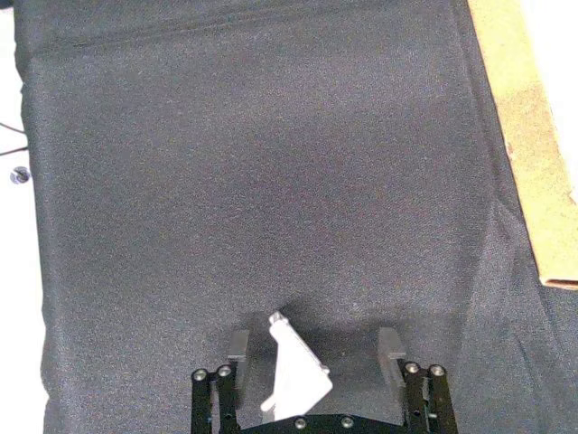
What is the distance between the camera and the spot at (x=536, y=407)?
7.7 in
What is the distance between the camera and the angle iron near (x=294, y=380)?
7.2 in
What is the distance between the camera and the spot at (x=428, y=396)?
5.0 in
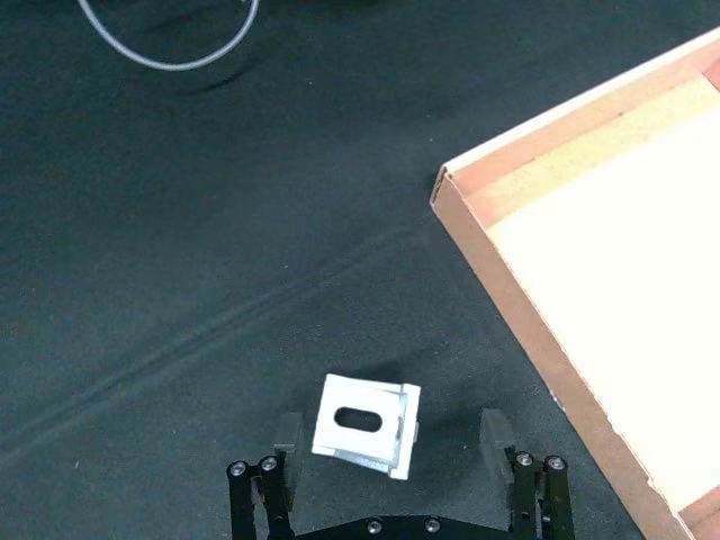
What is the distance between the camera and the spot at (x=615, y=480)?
7.6 in
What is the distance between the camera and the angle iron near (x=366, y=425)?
8.1 in
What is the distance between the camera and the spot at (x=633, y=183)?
9.7 in
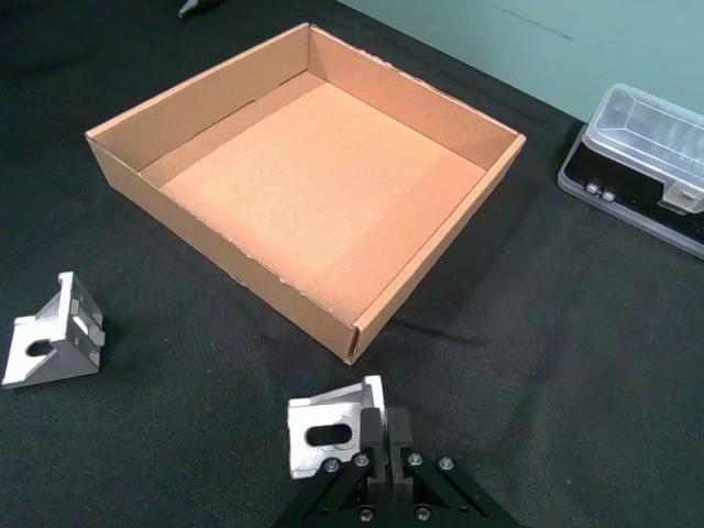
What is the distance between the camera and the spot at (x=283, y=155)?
12.4 in
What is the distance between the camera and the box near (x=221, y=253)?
9.3 in
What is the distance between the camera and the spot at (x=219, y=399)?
8.3 in
